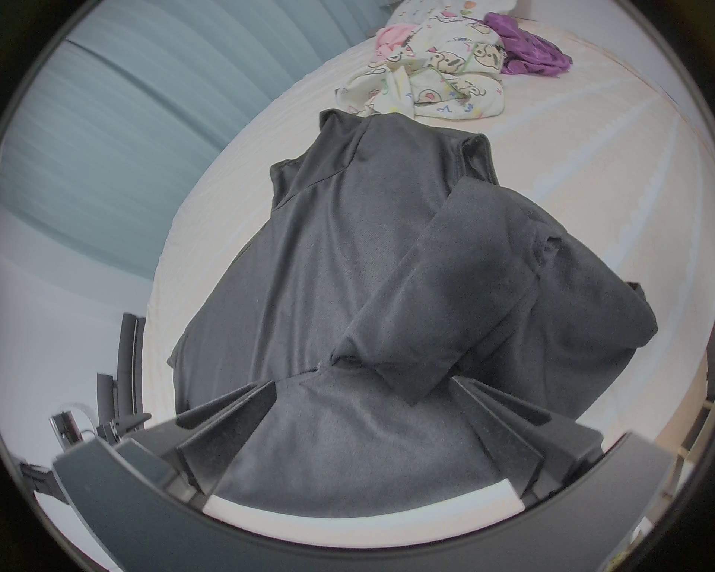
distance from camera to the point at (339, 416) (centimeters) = 11.8
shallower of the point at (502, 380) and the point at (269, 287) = point at (502, 380)
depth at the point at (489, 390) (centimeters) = 6.6
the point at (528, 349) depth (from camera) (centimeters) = 8.1
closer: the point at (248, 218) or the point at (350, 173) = point at (350, 173)
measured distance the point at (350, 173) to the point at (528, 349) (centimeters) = 21.9
